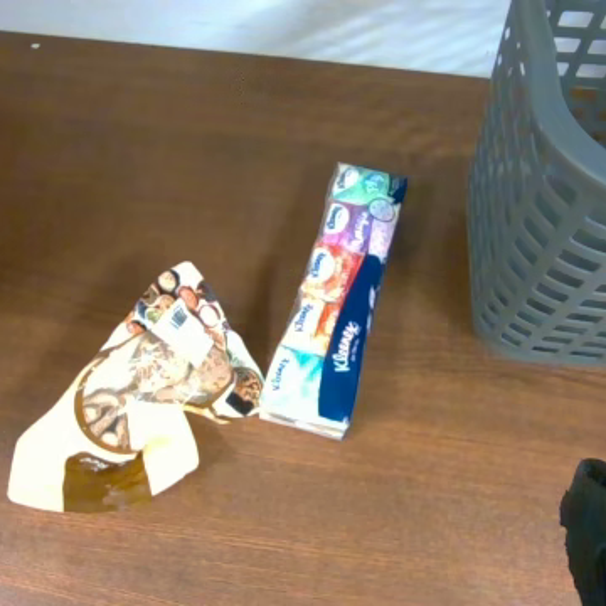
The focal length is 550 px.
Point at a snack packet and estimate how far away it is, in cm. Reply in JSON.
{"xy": [105, 453], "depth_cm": 42.3}
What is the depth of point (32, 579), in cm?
41.9
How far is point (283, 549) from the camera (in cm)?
43.0
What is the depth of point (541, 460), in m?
0.463
